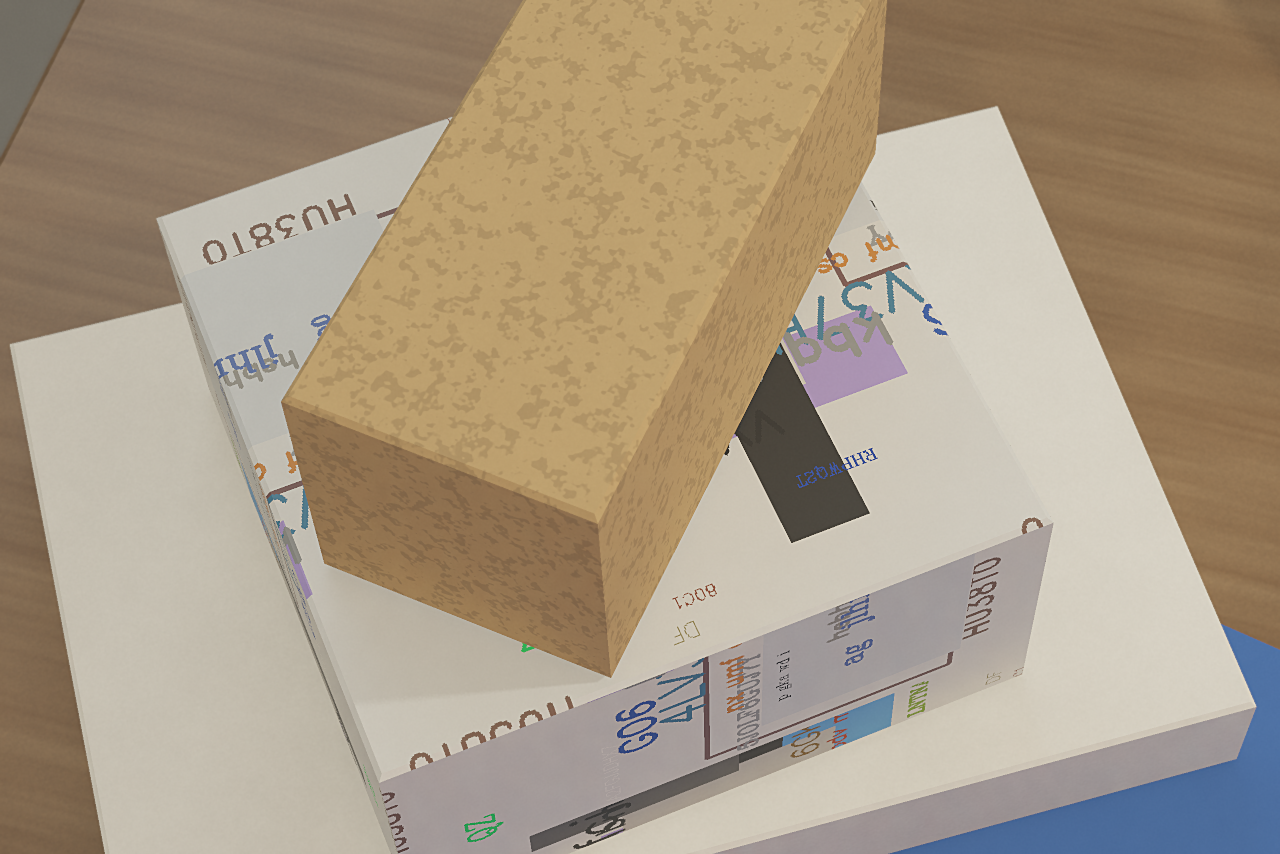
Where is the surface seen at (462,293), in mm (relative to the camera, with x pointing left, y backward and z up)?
(24, -368, 18)

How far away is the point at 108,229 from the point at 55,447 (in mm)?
67

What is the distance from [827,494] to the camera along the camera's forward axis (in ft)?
1.33

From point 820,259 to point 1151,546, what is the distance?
0.263ft

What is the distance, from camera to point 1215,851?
45.3 centimetres

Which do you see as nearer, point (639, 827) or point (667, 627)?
point (667, 627)

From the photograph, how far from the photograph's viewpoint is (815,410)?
1.350 feet

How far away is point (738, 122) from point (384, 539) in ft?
0.25

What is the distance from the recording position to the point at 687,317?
1.198ft

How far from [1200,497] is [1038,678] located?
63 mm

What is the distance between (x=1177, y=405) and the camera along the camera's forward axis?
49.9 centimetres

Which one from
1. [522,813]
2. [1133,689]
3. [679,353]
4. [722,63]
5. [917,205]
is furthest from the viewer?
[917,205]

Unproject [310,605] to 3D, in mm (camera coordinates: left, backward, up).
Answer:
(47, -398, -26)

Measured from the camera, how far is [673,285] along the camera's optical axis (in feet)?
1.21

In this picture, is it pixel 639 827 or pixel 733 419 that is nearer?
pixel 733 419

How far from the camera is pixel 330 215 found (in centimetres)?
43.2

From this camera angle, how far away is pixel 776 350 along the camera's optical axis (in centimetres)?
41.7

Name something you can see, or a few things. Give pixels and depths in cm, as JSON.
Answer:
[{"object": "box", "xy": [582, 306], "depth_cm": 36.6}]
